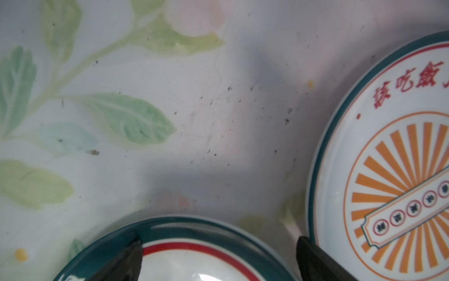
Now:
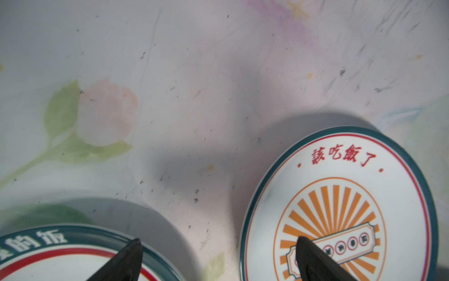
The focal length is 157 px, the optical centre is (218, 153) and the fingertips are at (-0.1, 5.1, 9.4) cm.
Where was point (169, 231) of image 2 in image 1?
[253, 153]
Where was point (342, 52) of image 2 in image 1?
out of view
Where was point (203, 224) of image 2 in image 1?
[291, 151]
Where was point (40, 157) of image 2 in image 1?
[124, 40]
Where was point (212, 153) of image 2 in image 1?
[314, 67]
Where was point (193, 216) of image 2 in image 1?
[281, 140]
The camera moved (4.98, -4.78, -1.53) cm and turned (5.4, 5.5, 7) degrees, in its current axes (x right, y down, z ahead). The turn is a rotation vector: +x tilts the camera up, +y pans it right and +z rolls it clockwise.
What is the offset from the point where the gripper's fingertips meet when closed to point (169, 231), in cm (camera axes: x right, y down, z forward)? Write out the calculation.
Same point in image 1: (253, 153)
Lens distortion: small
With the camera's turn undone = (253, 153) rotated by (-5.4, -5.5, -7) degrees = (238, 164)
Parallax in x = 238 - 169 = 69 px
Pixels from centre = 238 - 218 = 20 px
Depth = (focal length × move right - pixels from centre × move ahead) / parallax = (157 × 4.98 - 20 × (-1.53)) / 69 = (781.86 - (-30.6)) / 69 = 812.46 / 69 = 11.8 cm
Right of the camera ≈ -3.6 cm
Down from the camera ≈ 5.4 cm
From the fingertips = (right, down, depth) - fingertips = (-3.6, 5.4, 11.8) - (-0.1, 5.1, 9.4) = (-3.5, 0.3, 2.4) cm
Between the fingers? no
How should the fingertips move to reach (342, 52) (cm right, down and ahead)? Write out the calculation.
Same point in image 1: out of view, so can't triangulate
Depth ≈ 14.4 cm
Right of the camera ≈ 11.3 cm
Down from the camera ≈ -8.6 cm
From the fingertips = (right, down, depth) - fingertips = (11.3, -8.6, 14.4) - (-0.1, 5.1, 9.4) = (11.4, -13.7, 5.0) cm
Between the fingers? no
